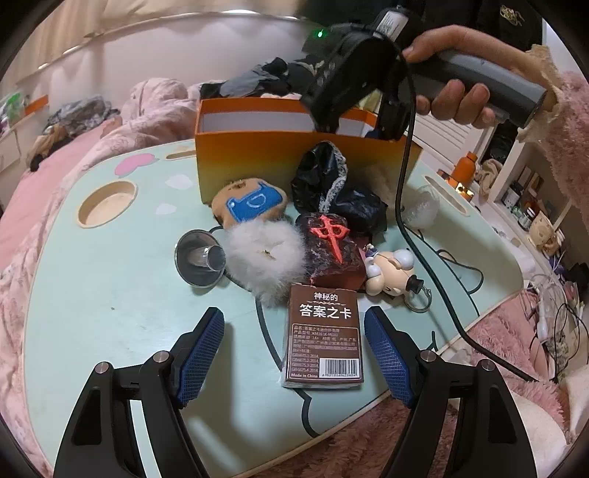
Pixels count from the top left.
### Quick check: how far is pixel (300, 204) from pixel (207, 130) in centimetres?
16.1 cm.

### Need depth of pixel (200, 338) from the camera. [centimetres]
8.4 cm.

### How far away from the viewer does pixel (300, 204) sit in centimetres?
19.3 cm.

